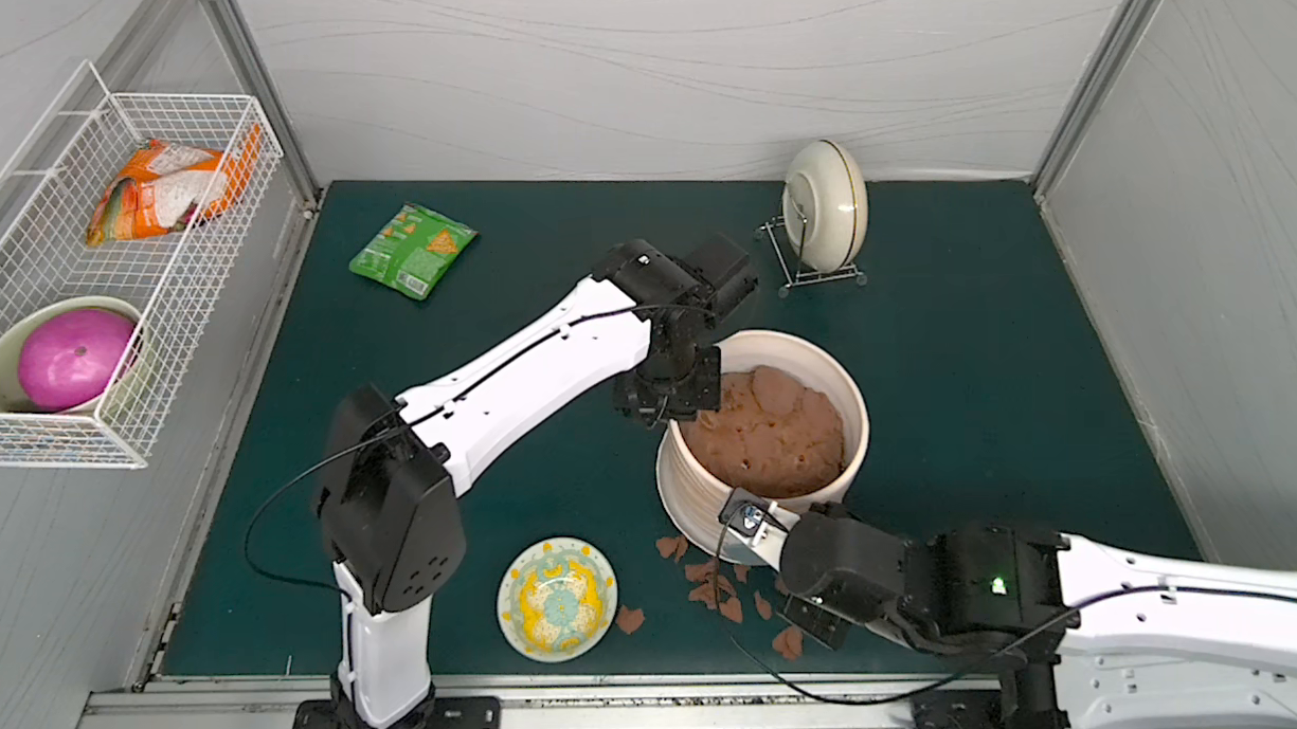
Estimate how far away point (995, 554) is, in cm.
50.1
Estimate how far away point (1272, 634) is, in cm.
44.6
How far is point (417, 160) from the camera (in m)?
1.224
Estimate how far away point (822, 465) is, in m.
0.824
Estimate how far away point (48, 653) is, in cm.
72.0
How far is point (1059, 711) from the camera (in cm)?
63.0
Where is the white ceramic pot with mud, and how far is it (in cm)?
(790, 425), 84.6 cm
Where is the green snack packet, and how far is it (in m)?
(419, 248), 1.121 m
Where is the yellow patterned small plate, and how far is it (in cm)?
(557, 597), 82.7 cm
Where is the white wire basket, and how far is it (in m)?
(52, 327), 0.596 m
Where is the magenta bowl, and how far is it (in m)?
(67, 361), 0.579 m
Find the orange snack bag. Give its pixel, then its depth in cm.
(168, 186), 73.0 cm
